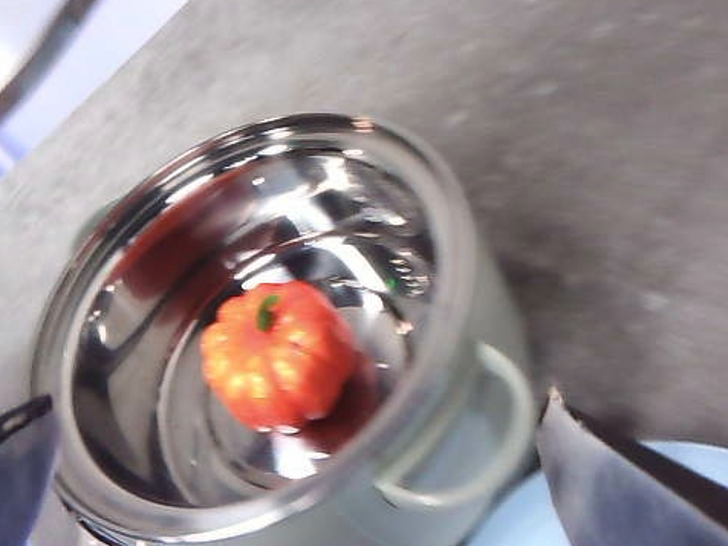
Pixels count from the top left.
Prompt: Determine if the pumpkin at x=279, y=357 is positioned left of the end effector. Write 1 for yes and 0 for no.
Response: 1

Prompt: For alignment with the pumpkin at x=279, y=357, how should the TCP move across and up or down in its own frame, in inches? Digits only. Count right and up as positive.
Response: [-0.4, -3.5]

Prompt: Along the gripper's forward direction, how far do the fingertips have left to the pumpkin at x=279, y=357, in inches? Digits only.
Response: 7.6

